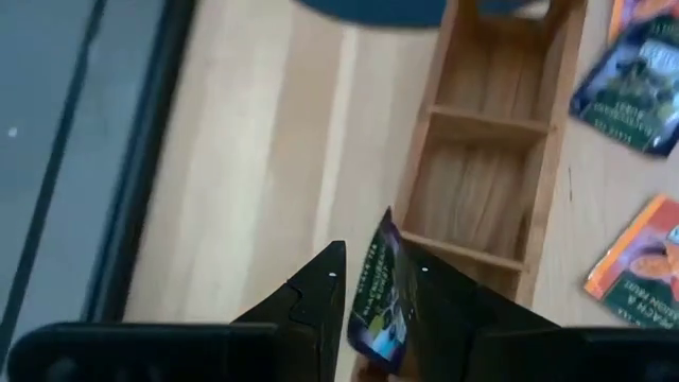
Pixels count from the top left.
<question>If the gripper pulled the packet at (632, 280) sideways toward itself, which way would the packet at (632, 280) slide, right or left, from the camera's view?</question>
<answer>left</answer>
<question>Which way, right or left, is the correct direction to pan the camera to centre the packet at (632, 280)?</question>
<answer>right</answer>
